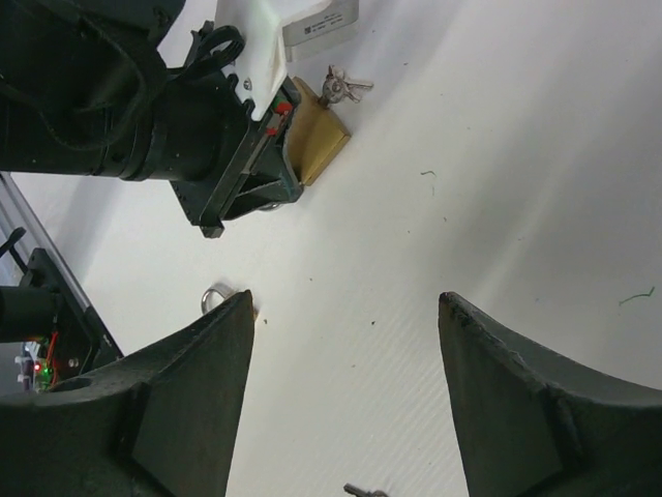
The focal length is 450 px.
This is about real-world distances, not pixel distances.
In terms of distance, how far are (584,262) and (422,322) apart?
0.098m

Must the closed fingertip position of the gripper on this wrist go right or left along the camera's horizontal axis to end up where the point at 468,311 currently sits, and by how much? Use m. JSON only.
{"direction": "right", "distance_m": 0.032}

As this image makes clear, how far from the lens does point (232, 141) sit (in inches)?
9.16

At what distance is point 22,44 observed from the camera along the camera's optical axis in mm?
148

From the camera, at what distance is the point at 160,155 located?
21.7cm

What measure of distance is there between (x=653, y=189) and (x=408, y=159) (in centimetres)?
13.9

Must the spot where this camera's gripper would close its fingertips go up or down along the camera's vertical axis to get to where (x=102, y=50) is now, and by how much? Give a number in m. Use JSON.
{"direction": "up", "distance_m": 0.088}

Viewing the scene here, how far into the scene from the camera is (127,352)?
17.97 inches

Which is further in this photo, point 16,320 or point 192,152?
point 16,320

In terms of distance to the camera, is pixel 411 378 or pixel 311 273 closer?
pixel 411 378

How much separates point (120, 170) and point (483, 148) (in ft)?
0.656

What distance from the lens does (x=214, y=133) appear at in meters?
0.232

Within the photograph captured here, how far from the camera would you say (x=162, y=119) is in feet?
0.689

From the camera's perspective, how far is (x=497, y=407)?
0.289 ft

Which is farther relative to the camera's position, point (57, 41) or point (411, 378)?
point (411, 378)

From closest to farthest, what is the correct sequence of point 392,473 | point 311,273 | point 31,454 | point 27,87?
1. point 31,454
2. point 27,87
3. point 392,473
4. point 311,273

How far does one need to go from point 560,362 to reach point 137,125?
192mm

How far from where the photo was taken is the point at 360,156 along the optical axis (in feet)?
1.044

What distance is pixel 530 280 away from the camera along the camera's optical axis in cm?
24.3

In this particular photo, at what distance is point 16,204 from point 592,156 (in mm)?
724

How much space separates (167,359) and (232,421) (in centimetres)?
4.0

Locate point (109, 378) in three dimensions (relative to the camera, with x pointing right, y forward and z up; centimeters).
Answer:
(-3.9, 7.9, -2.3)

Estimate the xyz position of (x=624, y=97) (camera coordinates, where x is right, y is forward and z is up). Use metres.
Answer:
(0.153, 0.225, 0.079)

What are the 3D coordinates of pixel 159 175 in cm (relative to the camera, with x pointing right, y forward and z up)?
(-8.6, 22.9, 3.7)

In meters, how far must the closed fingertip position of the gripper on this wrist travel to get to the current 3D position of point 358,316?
0.158

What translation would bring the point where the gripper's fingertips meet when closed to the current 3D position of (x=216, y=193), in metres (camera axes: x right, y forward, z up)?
(-0.067, 0.097, 0.047)

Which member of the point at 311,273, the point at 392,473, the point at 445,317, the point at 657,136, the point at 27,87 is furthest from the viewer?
the point at 311,273
